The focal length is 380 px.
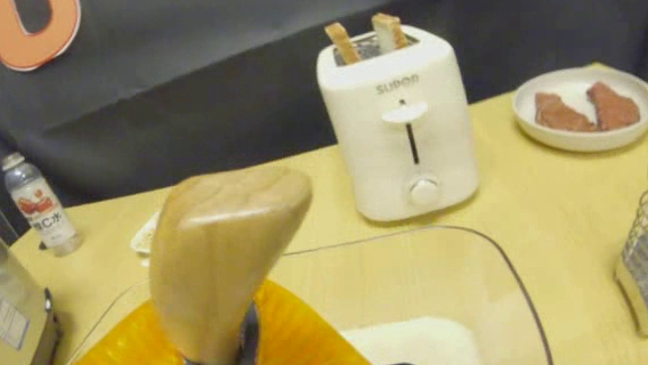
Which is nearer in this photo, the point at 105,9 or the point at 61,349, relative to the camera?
the point at 61,349

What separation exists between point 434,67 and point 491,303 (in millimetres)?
205

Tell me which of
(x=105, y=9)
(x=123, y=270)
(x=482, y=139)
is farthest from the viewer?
(x=105, y=9)

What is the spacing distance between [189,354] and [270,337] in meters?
0.026

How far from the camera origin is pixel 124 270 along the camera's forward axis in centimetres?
40.3

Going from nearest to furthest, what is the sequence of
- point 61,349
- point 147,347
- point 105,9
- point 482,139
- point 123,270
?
1. point 147,347
2. point 61,349
3. point 123,270
4. point 482,139
5. point 105,9

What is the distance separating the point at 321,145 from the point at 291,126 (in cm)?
6.8

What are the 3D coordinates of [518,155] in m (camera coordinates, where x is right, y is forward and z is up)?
(0.234, 0.392, 0.026)

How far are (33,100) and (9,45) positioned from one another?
6.36 inches

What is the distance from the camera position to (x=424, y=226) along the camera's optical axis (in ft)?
1.117

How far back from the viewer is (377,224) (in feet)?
1.216

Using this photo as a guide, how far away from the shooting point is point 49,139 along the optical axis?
0.613 meters

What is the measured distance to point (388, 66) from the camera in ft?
0.925

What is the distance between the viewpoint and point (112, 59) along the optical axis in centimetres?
55.7

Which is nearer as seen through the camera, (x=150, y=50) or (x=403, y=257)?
(x=403, y=257)

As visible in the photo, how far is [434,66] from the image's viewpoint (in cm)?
27.5

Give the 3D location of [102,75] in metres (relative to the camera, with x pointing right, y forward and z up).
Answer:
(-0.407, 0.567, 0.224)

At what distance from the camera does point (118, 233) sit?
50.1cm

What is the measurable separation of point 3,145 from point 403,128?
874 millimetres

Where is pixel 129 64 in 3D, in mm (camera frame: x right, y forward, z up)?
(-344, 564, 242)

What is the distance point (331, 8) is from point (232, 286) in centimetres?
58.5

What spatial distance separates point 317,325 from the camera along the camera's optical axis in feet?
0.371
